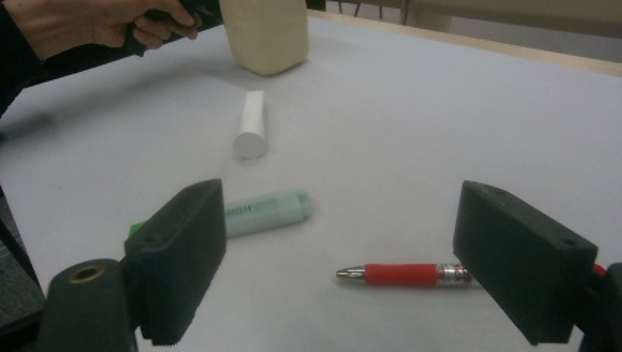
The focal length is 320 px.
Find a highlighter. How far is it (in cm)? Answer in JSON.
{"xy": [264, 211], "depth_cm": 21.0}
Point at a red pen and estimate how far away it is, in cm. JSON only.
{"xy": [410, 276], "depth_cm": 17.4}
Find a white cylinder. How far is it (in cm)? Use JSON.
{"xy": [250, 125], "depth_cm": 27.4}
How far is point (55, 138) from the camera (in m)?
0.327
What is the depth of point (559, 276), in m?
0.063
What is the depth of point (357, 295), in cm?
17.7
